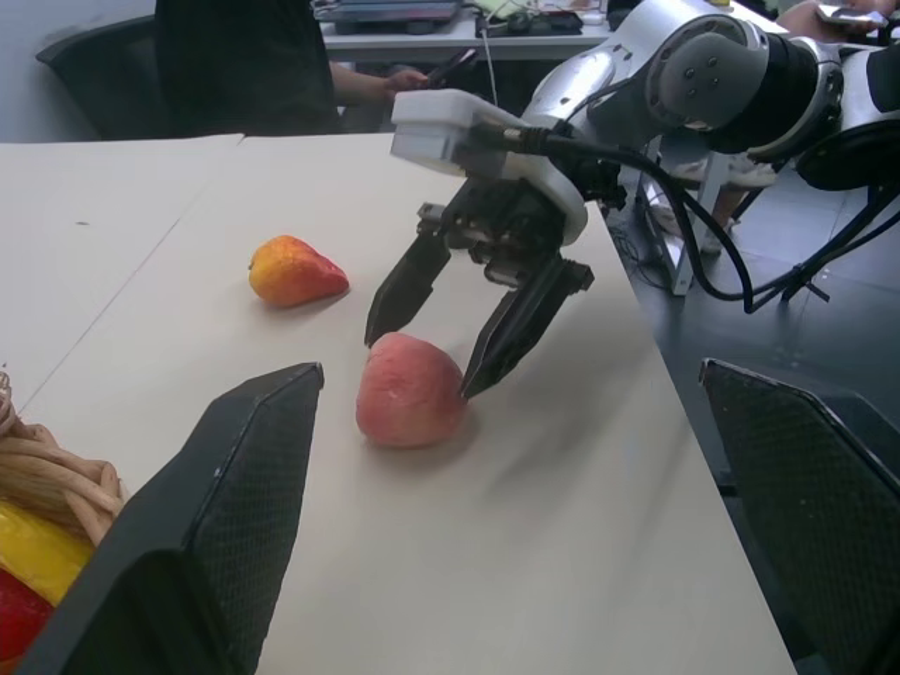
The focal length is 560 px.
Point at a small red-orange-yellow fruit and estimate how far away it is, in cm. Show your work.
Location: (411, 404)
Endpoints: (410, 338), (410, 446)
Apparent size = 446 - 338 = 108 px
Real size ≈ 5.6 cm
Depth = focal length × real size / apparent size = 560 × 5.6 / 108 = 29.0 cm
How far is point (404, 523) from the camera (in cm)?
27.3
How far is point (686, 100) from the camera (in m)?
0.27
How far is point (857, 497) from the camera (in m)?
0.06
